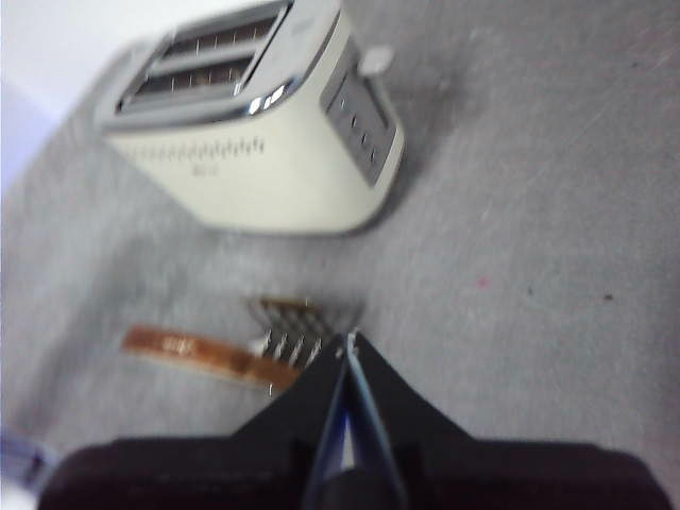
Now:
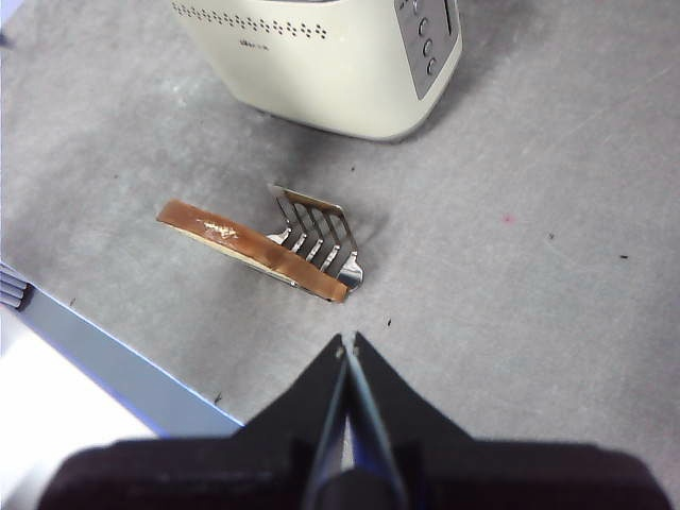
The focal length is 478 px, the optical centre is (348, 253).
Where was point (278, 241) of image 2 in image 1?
[260, 350]
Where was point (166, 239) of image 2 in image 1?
[146, 371]
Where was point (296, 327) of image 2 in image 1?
hidden
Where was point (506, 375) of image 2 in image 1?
hidden
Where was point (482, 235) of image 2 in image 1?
[461, 303]
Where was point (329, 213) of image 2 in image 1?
[305, 311]
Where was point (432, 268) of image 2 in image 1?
[417, 347]
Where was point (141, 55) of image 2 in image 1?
[119, 203]
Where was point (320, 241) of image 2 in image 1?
[300, 343]
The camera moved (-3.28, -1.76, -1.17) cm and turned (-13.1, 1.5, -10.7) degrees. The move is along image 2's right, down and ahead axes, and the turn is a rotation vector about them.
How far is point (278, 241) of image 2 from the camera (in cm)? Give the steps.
In image 1: (260, 350)
Lens distortion: small
With the camera's turn undone = (260, 350) rotated by (13.1, -1.5, 10.7) degrees = (242, 221)
Shift in x = 242 − 278 = -36 px
Pixels from centre = 242 − 348 = -106 px
Depth = (focal length × move right − pixels from centre × move ahead) / shift = (478 × (-3.28) − (-106) × (-1.17)) / (-36) = (-1567.84 − 124.02) / (-36) = -1691.86 / (-36) = 47.0 cm
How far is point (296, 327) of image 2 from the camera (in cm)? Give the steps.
In image 1: hidden, so can't triangulate
Depth ≈ 42.0 cm
